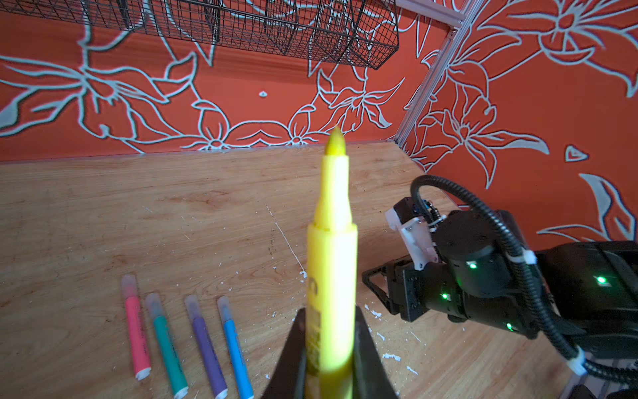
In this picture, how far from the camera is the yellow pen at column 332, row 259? 0.06m
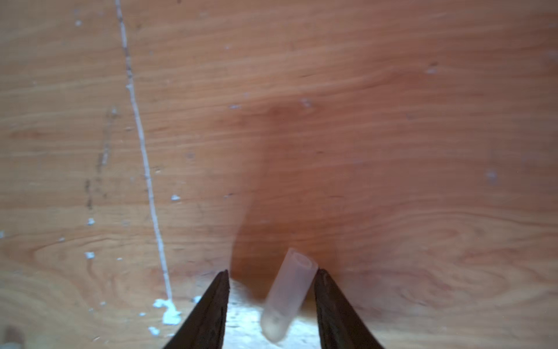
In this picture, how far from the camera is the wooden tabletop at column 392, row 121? 0.09m
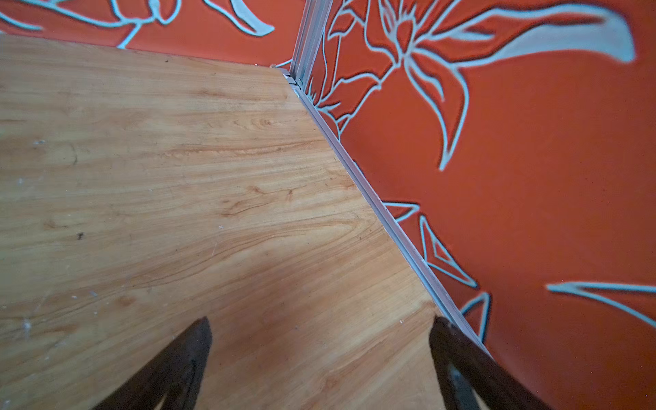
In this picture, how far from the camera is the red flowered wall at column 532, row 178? 0.24m
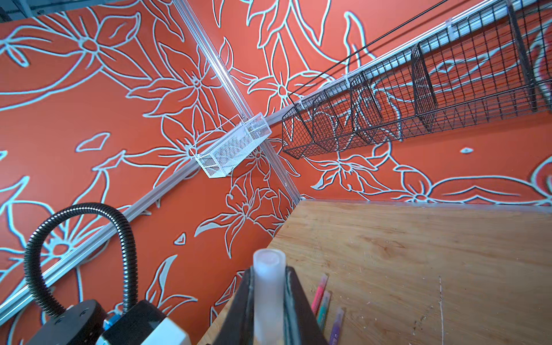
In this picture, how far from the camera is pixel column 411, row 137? 0.50m
